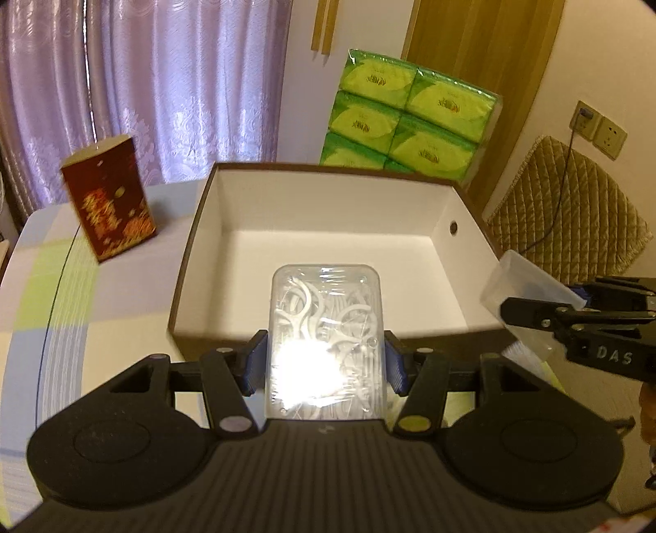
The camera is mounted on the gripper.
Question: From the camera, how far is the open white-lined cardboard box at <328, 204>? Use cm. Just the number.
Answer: 42.8

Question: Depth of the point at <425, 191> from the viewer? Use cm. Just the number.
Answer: 42.3

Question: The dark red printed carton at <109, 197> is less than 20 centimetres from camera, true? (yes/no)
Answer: No

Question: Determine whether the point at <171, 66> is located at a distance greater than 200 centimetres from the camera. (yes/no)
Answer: No

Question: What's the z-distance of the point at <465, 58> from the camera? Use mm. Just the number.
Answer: 505

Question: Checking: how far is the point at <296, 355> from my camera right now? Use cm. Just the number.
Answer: 12.4

